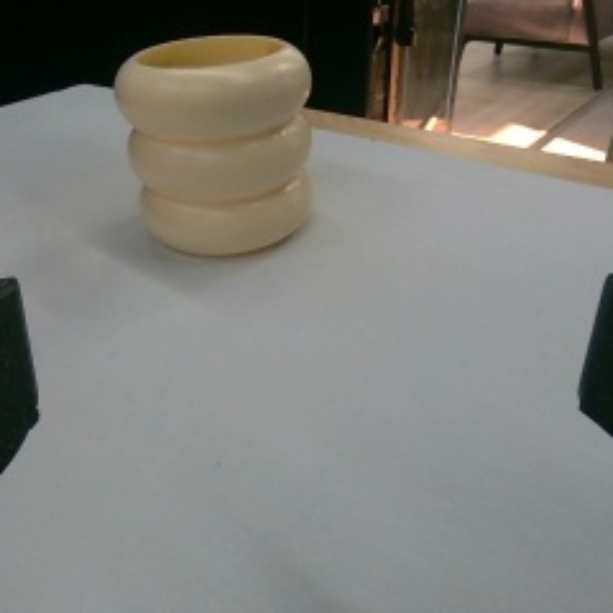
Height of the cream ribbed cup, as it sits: 3.9 inches
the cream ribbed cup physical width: 3.8 inches
